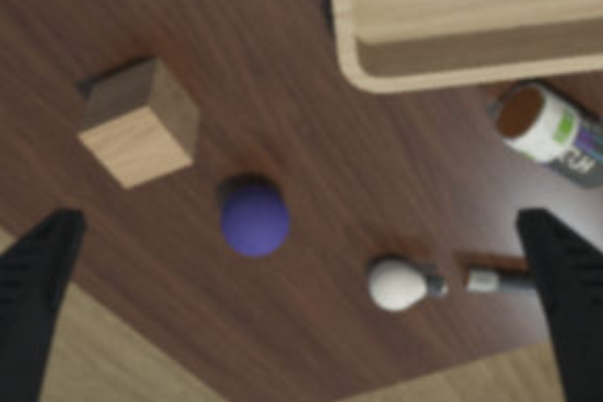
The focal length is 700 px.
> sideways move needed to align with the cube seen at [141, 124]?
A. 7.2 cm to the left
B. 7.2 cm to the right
A
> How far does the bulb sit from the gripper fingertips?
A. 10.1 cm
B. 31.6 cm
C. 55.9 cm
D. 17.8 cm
B
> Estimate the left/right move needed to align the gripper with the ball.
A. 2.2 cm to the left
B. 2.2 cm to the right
A
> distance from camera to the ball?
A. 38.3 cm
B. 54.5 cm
A
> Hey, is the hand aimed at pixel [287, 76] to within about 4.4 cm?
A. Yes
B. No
B
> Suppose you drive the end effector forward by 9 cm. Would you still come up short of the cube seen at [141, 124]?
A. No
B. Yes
B
